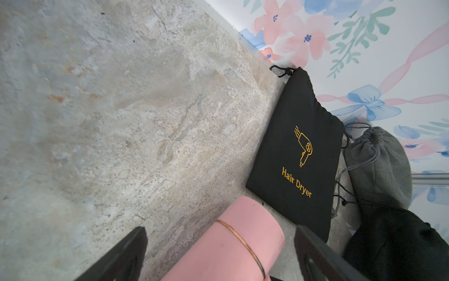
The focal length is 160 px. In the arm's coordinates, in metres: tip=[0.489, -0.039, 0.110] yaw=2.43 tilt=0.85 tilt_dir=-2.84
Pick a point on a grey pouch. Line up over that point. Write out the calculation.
Grey pouch: pixel (379, 165)
Going straight down, the gripper lands at: (178, 209)
Offset right in the image: about 0.403 m
Offset up in the image: about 0.055 m
Image right, in the arm's axes = (cos(yaw), sin(yaw)) = (cos(2.43), sin(2.43)) = (-0.757, 0.653)
Image up, in the arm's axes = (-sin(yaw), cos(yaw)) = (-0.653, -0.757)
Move = offset right * image right + offset up * image up = 0.403 * (-0.757, 0.653) + 0.055 * (-0.653, -0.757) = (-0.341, 0.222) m
Target = tip + move = (0.489, -0.039) + (-0.341, 0.222) = (0.148, 0.183) m
Length of the move = sqrt((-0.341)^2 + 0.222^2) = 0.407 m
Lined up before moving (within 0.02 m)? 0.407 >= 0.02, so no
